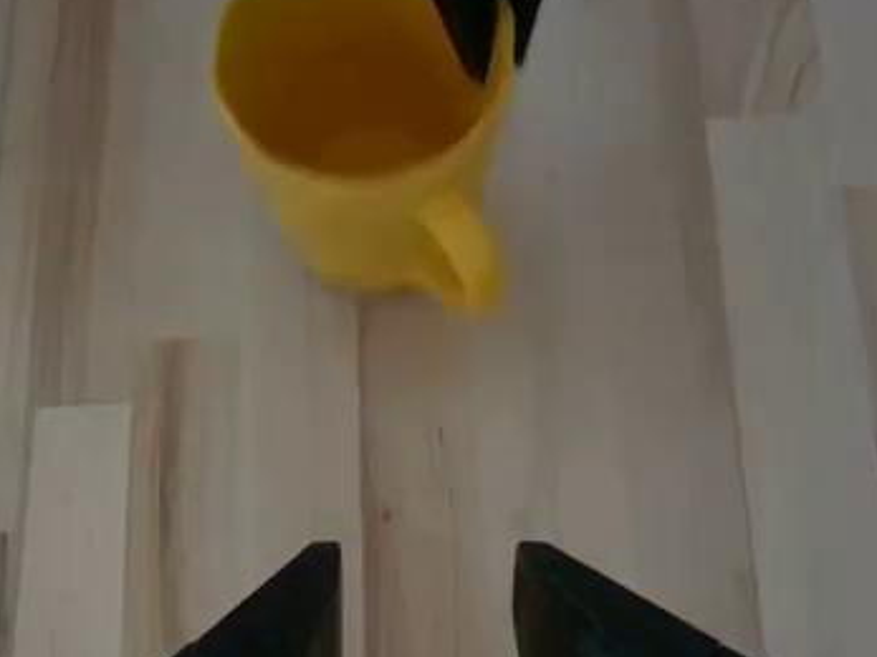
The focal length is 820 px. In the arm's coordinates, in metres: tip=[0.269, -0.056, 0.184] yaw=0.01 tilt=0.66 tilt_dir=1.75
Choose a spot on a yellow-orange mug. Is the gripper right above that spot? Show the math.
Yellow-orange mug: at (357, 109)
Going straight down, the gripper lands at: (468, 655)
Offset right in the image ≈ -0.030 m
Offset up in the image ≈ 0.177 m
Image right, in the arm's axes = (cos(yaw), sin(yaw)) = (cos(0.01), sin(0.01)) = (1.000, 0.010)
Image up, in the arm's axes = (-sin(yaw), cos(yaw)) = (-0.010, 1.000)
Move = offset right × image right + offset up × image up = -0.030 × (1.000, 0.010) + 0.177 × (-0.010, 1.000) = (-0.032, 0.177) m
Target = tip + move = (0.269, -0.056) + (-0.032, 0.177) = (0.237, 0.121) m
Distance to move = √((-0.032)² + 0.177²) = 0.180 m
Lined up (within 0.02 m)? 0.180 ≥ 0.02, so no
